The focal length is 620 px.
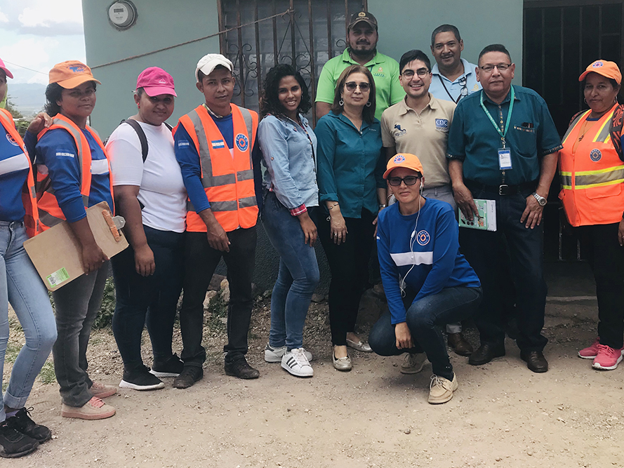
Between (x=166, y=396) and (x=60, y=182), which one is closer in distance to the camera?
(x=60, y=182)

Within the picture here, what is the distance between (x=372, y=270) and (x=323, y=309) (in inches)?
22.9

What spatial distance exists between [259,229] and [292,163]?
196cm

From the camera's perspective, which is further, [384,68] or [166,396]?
[384,68]

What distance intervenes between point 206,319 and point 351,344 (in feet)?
4.73

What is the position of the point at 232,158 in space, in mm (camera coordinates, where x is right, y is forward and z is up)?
(-471, 3733, 452)

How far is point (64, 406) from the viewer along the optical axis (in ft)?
11.5

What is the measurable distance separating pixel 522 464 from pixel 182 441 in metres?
1.66

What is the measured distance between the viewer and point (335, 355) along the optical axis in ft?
13.8

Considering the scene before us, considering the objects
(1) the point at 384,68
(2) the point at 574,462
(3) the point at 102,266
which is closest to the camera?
(2) the point at 574,462

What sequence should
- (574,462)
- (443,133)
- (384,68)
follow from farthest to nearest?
(384,68), (443,133), (574,462)

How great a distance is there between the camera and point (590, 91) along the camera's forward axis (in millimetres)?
3766

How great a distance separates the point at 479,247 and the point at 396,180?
860 mm

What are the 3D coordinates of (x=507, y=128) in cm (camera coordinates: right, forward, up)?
(122, 381, 66)

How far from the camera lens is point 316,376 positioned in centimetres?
404

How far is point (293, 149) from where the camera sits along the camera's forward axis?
12.8 feet

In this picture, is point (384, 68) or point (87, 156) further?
point (384, 68)

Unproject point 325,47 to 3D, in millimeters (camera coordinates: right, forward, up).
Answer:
(119, 5458, 1640)

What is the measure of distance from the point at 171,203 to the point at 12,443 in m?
1.47

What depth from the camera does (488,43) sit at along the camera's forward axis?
17.0 ft

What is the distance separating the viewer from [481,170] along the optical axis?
389 centimetres

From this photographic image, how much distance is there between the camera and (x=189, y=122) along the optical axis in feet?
12.0

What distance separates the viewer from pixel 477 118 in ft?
12.7
